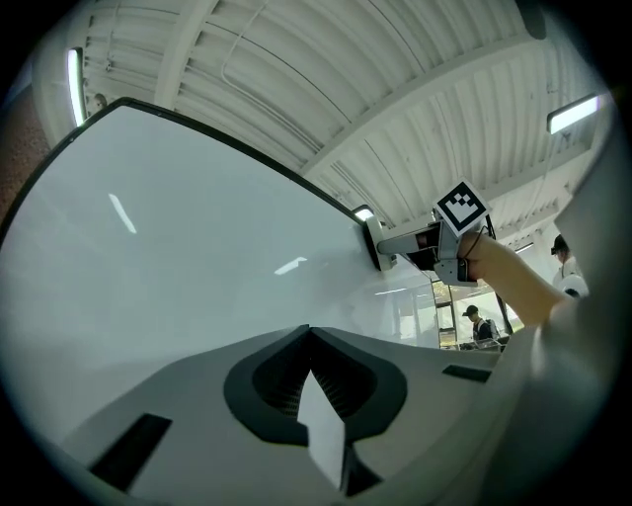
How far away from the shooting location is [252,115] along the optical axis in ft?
3.319

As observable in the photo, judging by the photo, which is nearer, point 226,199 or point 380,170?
point 226,199

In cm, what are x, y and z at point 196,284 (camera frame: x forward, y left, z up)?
(11.0, 10.2, -3.2)

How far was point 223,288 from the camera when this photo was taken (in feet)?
0.407

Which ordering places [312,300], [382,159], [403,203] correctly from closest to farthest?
[312,300], [382,159], [403,203]

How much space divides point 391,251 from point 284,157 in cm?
156.9

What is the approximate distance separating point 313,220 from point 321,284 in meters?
0.100

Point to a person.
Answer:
(478,321)

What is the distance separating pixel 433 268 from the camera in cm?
25.1

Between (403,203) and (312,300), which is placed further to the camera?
(403,203)

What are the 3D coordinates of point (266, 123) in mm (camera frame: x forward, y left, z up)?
(1090, 424, 1129)

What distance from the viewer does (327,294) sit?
202 mm

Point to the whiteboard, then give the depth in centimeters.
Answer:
[177, 258], 10.5 centimeters

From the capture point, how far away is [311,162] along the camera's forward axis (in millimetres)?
1376

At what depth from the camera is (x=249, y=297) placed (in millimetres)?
136

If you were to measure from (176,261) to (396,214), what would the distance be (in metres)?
2.510

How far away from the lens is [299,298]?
17.2cm

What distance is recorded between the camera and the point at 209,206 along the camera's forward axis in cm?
13.9

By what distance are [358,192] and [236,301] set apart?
76.50 inches
